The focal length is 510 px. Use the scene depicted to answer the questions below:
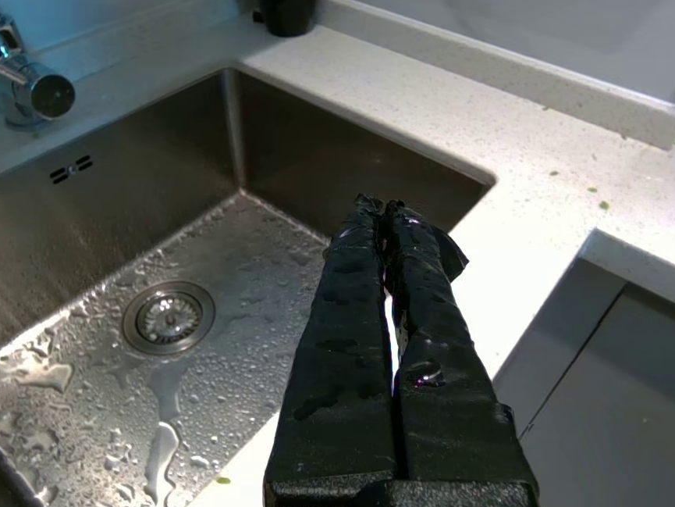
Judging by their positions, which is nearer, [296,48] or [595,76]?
[595,76]

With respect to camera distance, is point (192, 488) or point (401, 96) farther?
point (401, 96)

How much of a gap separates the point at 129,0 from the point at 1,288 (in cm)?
38.2

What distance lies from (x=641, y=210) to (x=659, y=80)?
15.8 centimetres

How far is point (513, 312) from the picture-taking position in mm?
394

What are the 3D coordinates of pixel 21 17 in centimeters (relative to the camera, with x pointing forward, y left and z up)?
(54.7, 34.3, 25.6)

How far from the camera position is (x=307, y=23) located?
0.724 metres

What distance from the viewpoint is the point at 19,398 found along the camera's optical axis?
554 mm

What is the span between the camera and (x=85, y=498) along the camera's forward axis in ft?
1.595

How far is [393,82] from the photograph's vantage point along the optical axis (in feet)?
2.097

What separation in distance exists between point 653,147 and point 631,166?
5.4 cm

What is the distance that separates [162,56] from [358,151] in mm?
298

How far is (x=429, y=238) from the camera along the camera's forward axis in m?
0.126

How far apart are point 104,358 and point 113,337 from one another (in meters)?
0.028

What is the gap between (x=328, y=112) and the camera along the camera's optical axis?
618mm

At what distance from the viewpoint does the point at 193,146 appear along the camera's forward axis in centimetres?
68.8

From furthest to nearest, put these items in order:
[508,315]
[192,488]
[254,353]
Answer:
[254,353] > [192,488] > [508,315]

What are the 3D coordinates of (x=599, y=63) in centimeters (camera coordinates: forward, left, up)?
(56.2, -29.0, 20.9)

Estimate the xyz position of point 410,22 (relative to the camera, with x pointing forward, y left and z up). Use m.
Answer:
(0.671, -0.097, 0.303)

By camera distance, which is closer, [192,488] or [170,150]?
[192,488]

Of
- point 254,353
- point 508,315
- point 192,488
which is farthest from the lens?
point 254,353

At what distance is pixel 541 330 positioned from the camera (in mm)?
578

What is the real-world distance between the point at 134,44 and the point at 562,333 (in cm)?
63.7
